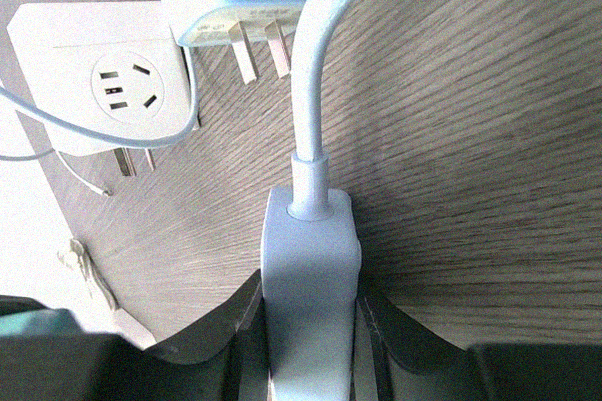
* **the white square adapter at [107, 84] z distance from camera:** 16.9 centimetres.
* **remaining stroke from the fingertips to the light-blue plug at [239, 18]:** 2.6 centimetres.
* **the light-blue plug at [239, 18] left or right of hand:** Left.
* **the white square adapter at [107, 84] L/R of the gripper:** Left.
